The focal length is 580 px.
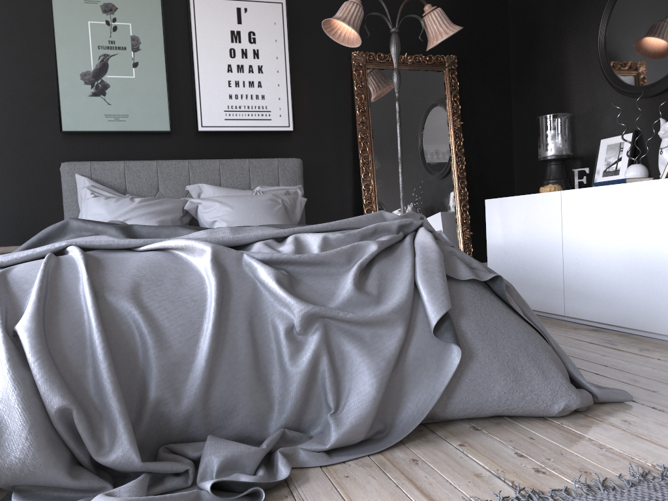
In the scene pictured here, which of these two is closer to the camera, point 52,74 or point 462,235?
point 52,74

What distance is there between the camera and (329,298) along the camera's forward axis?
79.4 inches

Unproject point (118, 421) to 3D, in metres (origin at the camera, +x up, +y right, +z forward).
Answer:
(-0.44, -0.59, 1.59)

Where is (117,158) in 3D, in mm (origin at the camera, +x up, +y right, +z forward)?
(782, -1644, 4383)

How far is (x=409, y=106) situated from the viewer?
501 cm

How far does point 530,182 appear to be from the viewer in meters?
5.20

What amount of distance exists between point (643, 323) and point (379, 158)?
246cm

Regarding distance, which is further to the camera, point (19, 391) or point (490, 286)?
point (490, 286)

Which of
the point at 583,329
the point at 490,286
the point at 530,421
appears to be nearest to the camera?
the point at 530,421

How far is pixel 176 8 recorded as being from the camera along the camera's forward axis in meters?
4.47

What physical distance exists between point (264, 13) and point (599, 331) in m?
3.42

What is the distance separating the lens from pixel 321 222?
192 inches

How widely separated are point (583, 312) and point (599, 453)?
2.16m

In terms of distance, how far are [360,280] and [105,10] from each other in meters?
3.42

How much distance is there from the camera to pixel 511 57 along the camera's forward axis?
534 centimetres

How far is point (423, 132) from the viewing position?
198 inches

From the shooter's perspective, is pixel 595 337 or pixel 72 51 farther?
pixel 72 51

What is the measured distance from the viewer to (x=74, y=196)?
4.15 metres

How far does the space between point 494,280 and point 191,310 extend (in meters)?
1.16

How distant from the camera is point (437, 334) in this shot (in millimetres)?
2000

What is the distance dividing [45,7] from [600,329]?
4425 mm

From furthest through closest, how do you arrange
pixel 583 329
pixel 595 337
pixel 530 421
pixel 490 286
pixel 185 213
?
pixel 185 213 → pixel 583 329 → pixel 595 337 → pixel 490 286 → pixel 530 421

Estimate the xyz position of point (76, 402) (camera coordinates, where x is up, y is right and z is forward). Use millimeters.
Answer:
(-386, -706, 1586)
